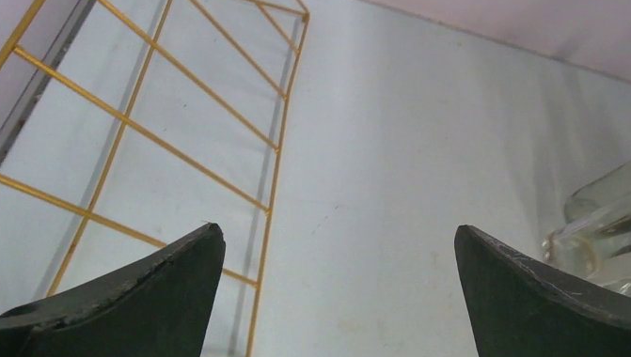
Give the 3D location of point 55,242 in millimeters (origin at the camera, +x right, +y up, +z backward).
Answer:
(-262, -65, -423)

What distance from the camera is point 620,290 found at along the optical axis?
51.1cm

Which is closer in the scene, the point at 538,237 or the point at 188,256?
the point at 188,256

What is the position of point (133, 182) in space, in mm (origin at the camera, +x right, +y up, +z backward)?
(-205, -5, -468)

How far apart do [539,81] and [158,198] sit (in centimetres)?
65.7

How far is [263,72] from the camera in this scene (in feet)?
1.855

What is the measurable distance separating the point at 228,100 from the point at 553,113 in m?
0.542

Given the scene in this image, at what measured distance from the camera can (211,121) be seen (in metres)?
0.525

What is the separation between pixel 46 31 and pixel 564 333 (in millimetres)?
666

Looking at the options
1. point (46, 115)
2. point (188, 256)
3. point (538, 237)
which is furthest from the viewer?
point (538, 237)

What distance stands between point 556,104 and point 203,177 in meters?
0.605

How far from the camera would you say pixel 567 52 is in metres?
0.748

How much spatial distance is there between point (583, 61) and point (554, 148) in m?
0.263

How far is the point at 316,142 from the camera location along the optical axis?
545mm

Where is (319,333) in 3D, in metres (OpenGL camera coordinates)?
(0.005, -0.168, -0.433)

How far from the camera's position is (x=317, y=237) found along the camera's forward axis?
19.02 inches

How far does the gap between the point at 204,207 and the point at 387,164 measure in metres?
0.246

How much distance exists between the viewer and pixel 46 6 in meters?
0.550

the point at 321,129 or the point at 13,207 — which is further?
the point at 321,129

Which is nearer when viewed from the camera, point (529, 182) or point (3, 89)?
point (3, 89)

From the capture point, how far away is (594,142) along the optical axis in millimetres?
663

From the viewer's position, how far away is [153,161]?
0.485 metres

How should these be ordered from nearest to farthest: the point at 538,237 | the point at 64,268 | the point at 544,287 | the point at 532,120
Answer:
the point at 544,287 < the point at 64,268 < the point at 538,237 < the point at 532,120
